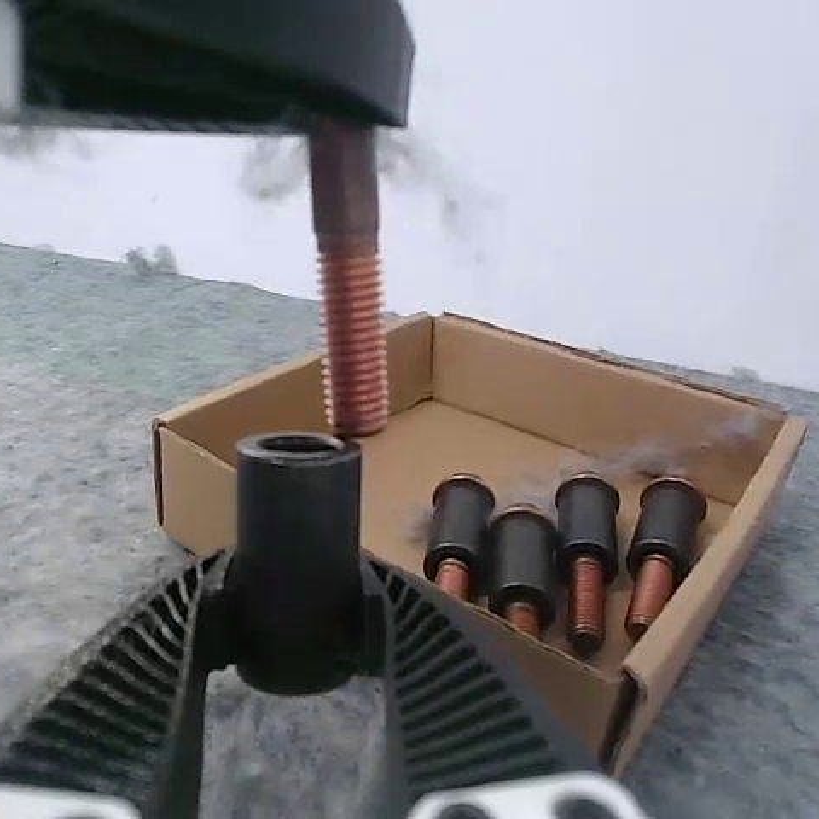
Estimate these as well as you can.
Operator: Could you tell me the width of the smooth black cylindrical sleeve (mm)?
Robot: 19
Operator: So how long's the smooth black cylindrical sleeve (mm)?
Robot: 38
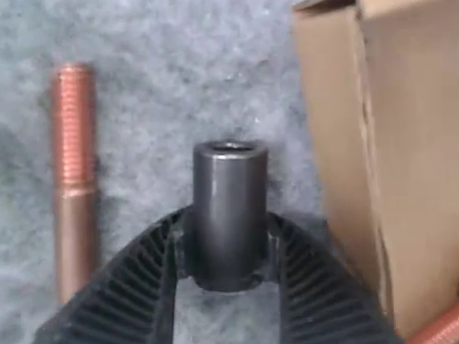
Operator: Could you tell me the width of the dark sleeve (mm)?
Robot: 22
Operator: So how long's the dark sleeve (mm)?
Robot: 40
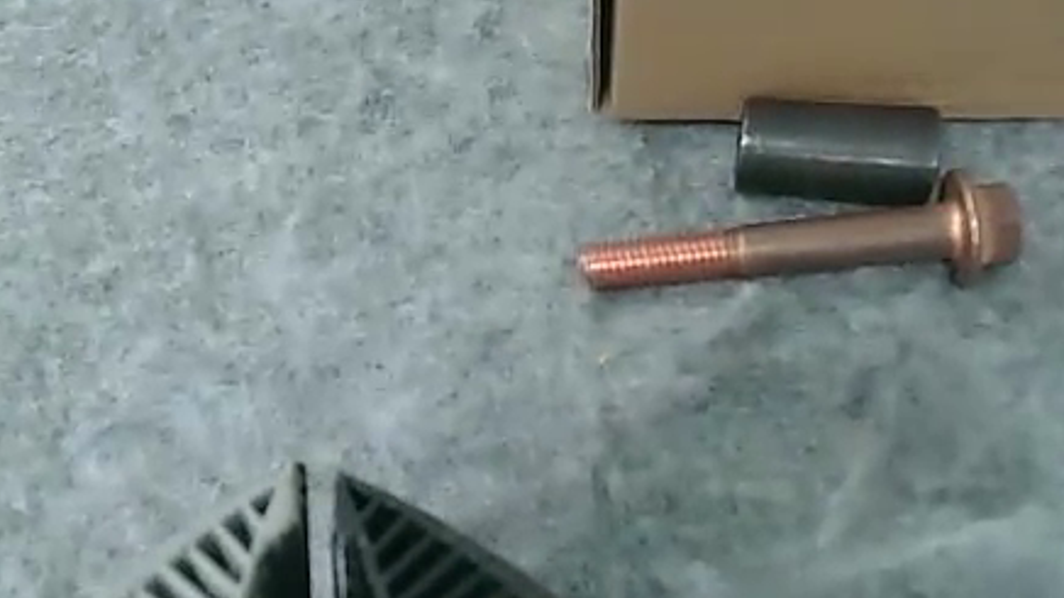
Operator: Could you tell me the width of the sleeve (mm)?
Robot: 18
